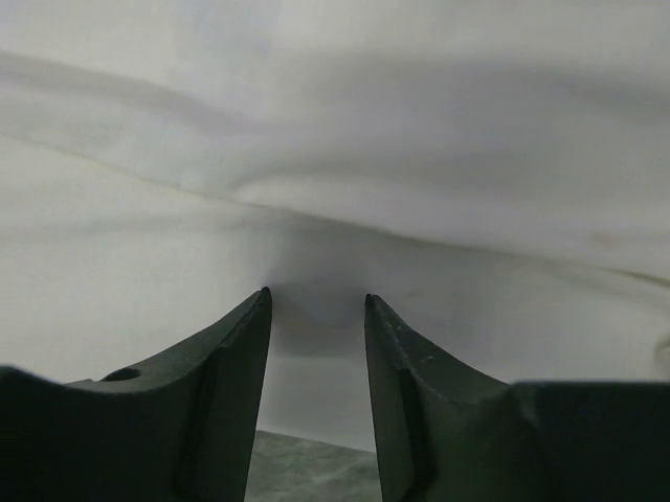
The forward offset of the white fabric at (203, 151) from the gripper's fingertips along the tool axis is 3 cm.
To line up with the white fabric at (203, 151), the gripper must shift left.
